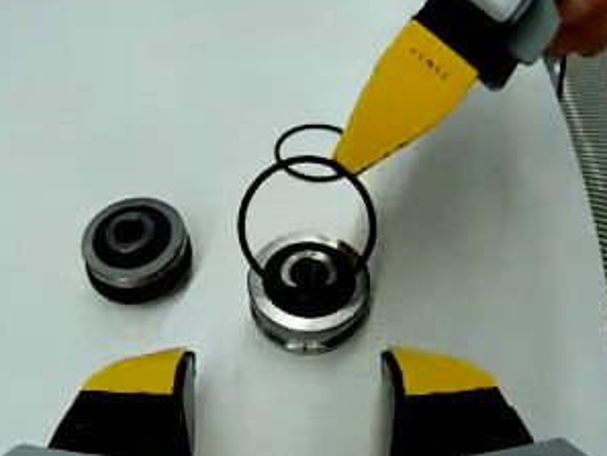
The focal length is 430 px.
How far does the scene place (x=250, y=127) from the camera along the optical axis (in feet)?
0.76

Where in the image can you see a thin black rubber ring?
[307, 213]

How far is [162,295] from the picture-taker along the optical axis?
0.16m

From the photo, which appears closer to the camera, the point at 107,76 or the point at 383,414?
the point at 383,414

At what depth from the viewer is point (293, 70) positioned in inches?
10.84

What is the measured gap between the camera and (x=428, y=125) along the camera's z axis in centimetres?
11.9

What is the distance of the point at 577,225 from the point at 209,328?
0.588 feet

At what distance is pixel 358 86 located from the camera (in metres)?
0.26

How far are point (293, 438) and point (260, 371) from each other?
0.089 ft

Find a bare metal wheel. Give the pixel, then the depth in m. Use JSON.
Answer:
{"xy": [311, 287], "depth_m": 0.144}

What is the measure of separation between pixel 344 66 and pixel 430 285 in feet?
0.58

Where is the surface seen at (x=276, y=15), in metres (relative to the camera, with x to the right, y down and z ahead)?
(-0.022, -0.182, 0.339)

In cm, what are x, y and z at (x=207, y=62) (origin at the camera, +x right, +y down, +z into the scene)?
(-6.7, -11.5, 28.1)

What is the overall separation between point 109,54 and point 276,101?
15.1cm

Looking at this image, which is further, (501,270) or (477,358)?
(501,270)

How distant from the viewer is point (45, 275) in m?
0.16

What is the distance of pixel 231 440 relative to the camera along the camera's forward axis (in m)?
0.13

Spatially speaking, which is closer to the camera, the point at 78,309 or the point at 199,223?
the point at 78,309

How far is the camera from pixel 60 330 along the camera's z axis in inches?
5.79
